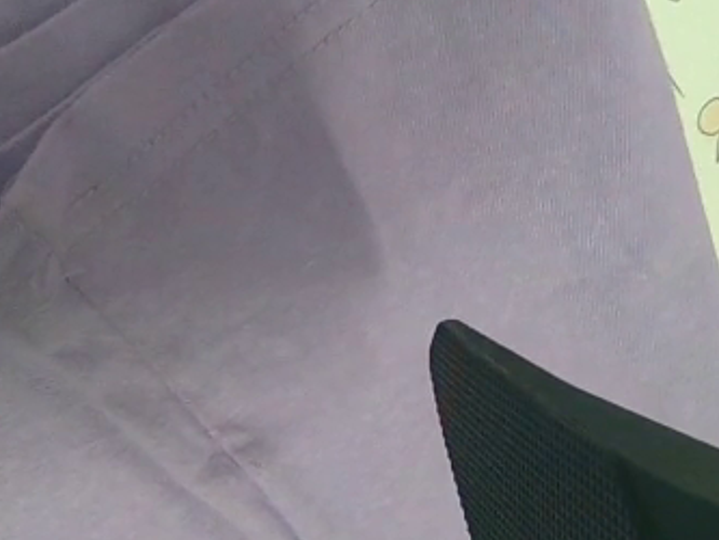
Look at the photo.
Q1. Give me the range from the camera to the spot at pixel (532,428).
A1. 10.7 centimeters

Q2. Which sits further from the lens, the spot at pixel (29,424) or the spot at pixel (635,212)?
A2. the spot at pixel (635,212)

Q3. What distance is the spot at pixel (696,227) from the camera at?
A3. 20.4 centimeters

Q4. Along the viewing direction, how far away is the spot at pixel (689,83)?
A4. 18.8 centimeters

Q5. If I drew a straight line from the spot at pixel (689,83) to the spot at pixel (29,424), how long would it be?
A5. 15.1 centimeters

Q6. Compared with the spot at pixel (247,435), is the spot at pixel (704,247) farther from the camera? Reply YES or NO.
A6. YES

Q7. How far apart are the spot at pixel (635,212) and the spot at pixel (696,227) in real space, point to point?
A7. 2.0 centimeters

